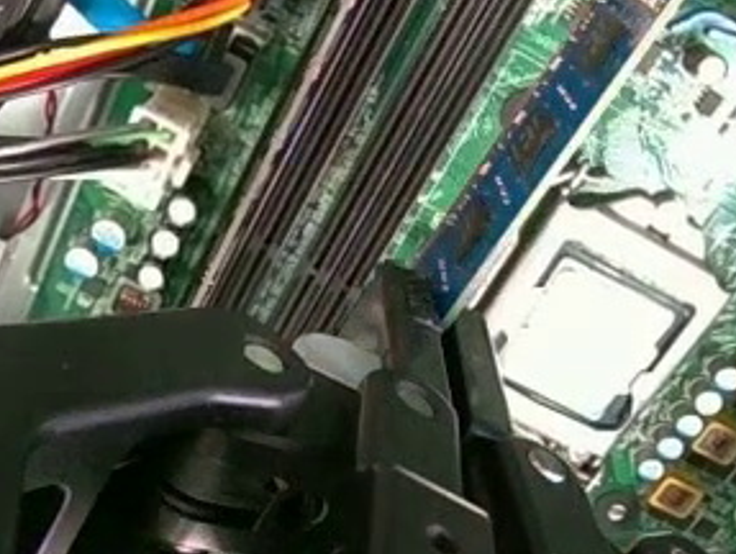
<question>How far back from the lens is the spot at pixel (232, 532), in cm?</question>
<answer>That's 11.2 cm.</answer>
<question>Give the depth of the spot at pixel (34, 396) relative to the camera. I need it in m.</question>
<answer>That's 0.091 m.</answer>
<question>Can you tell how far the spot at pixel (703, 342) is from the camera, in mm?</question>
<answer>About 241 mm from the camera.</answer>
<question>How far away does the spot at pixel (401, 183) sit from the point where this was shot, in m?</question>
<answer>Close to 0.224 m.</answer>
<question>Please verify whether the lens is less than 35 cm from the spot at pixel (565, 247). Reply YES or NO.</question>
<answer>YES.</answer>
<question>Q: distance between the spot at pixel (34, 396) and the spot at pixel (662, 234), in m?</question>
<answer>Close to 0.170 m.</answer>
